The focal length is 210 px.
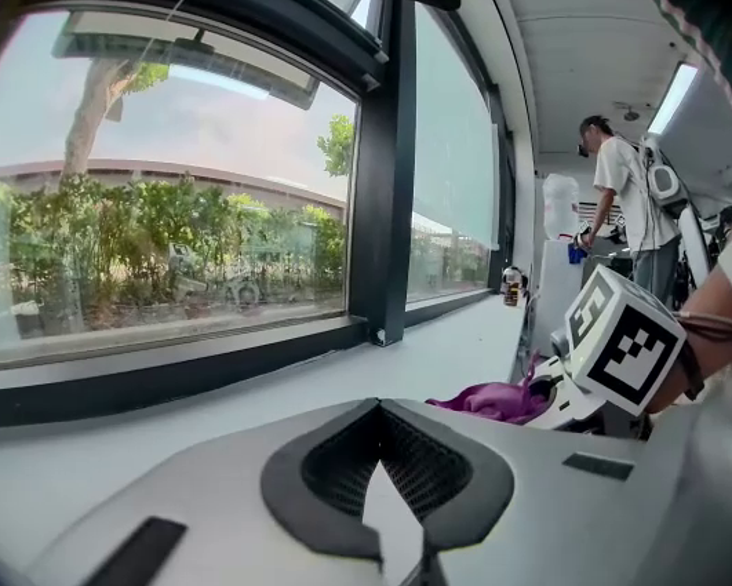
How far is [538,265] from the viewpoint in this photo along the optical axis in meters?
2.12

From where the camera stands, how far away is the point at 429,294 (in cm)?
84.3

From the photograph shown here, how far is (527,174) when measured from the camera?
2.06 m

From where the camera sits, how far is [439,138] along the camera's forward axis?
29.63 inches

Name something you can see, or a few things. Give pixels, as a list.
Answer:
- person (618, 196)

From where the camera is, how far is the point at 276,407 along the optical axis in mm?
228

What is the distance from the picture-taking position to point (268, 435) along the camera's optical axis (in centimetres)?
6.3

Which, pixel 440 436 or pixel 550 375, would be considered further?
pixel 550 375

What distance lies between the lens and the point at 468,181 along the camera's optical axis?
3.438ft

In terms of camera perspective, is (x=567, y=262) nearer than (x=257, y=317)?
No

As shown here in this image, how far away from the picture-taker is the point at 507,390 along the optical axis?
16.3cm

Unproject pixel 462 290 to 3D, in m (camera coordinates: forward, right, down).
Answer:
(1.168, 0.574, -0.018)

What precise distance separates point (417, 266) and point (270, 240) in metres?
0.52

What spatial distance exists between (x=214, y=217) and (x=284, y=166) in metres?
0.17

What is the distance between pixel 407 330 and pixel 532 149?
10.729 ft

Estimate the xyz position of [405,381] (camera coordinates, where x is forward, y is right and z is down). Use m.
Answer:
(0.311, 0.063, 0.140)

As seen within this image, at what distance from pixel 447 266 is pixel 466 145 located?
777mm
